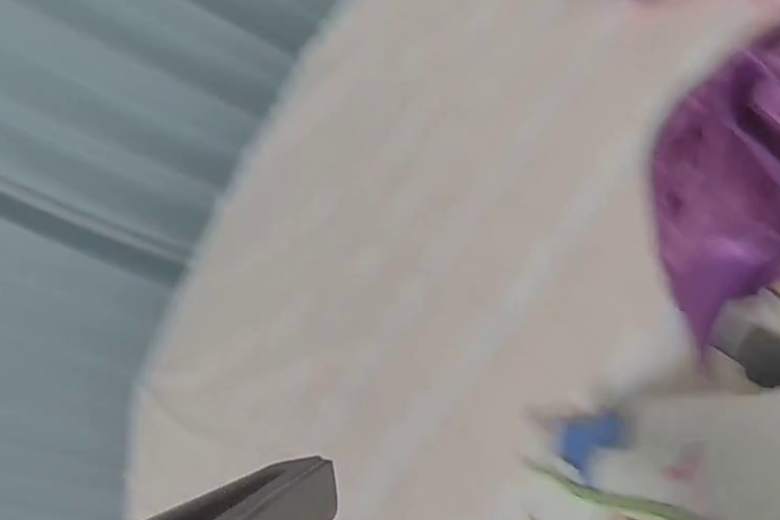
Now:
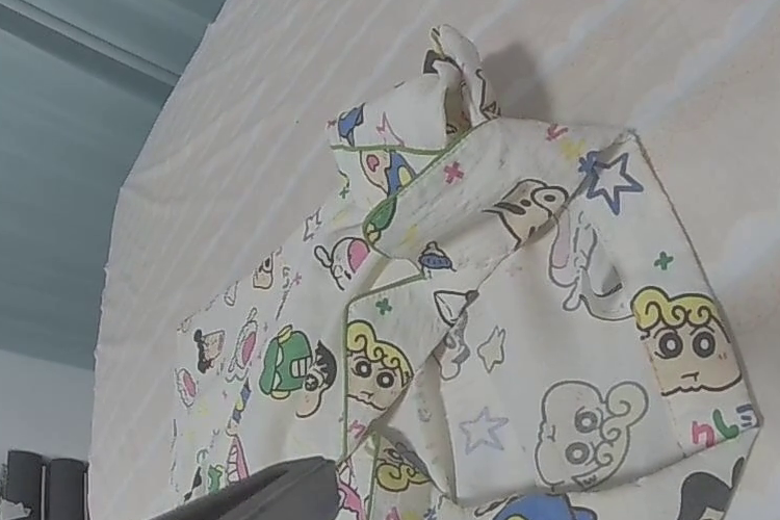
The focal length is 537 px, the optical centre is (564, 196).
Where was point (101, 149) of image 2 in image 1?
[110, 336]
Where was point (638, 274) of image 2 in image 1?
out of view
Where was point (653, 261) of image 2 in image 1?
out of view
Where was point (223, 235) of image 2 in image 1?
hidden
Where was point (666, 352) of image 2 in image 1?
out of view
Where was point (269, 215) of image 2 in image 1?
out of view
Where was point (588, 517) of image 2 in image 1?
out of view
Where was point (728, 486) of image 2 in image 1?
out of view
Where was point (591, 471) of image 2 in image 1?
out of view
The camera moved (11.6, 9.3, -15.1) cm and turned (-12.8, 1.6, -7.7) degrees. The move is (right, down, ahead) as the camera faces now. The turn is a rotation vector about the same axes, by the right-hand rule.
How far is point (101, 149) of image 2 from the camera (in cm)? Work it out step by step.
Same point in image 1: (110, 336)
Lens distortion: too large to triangulate
Depth by eye ≈ 136.9 cm
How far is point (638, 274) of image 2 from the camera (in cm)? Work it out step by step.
Same point in image 1: out of view, so can't triangulate
Depth by eye ≈ 21.3 cm
